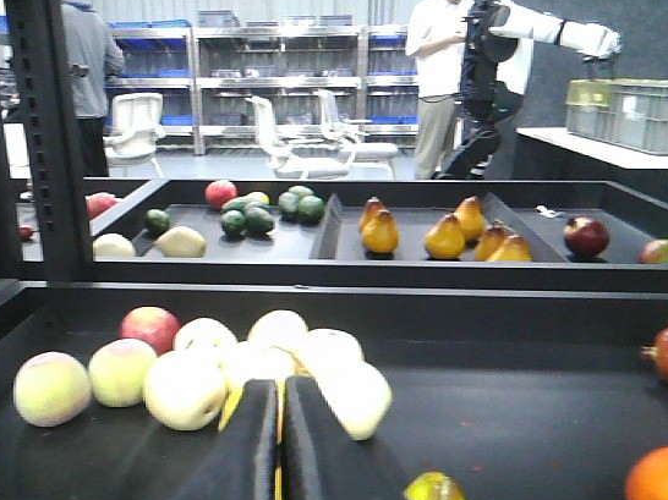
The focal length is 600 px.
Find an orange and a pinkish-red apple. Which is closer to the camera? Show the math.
Orange: at (647, 490), depth ≈ 47.7 cm
Pinkish-red apple: at (220, 191), depth ≈ 156.4 cm
Comparison: 47.7 < 156.4
Closer: orange
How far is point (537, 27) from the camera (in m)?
2.099
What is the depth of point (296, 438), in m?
0.093
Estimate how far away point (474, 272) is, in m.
0.927
